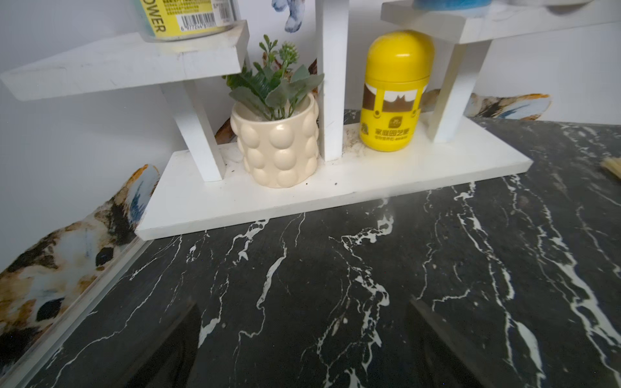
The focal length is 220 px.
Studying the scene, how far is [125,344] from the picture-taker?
168mm

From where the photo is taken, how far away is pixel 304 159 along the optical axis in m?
0.247

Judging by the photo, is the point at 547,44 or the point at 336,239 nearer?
the point at 336,239

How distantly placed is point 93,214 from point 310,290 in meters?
0.262

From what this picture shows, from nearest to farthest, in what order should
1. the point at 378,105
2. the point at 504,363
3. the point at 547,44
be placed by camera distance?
the point at 504,363, the point at 378,105, the point at 547,44

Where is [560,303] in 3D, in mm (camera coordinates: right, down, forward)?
(195, 81, 164)

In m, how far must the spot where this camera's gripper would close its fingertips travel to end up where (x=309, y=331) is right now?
0.084

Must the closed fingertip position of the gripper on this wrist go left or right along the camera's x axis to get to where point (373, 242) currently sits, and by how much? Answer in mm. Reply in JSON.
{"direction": "right", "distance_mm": 68}

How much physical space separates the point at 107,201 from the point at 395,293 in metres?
0.332

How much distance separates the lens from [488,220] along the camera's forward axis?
21.9 centimetres

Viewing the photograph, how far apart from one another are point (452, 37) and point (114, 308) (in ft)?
1.162

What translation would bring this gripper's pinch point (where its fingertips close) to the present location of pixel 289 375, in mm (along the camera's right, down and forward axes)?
(-10, 67, 51)

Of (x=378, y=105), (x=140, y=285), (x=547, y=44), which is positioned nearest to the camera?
(x=140, y=285)

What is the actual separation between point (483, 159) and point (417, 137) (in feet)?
0.268

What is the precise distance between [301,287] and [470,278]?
0.142 meters

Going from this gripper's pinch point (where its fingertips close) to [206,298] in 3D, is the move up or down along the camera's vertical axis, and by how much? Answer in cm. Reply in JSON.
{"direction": "down", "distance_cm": 3.7}

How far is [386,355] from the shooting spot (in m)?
0.076

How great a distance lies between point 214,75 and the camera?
0.154 metres

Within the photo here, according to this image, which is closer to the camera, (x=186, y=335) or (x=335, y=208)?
(x=186, y=335)

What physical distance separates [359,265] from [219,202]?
164 mm

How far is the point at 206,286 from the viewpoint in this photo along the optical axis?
194 millimetres

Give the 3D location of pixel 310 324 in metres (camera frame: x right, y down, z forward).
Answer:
(0.005, 0.097, 0.167)

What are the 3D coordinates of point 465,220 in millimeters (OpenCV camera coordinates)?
(166, 29, 222)

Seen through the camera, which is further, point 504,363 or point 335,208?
point 335,208

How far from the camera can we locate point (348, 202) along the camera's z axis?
249 mm

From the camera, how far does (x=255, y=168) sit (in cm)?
25.2

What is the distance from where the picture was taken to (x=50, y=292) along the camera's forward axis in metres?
0.210
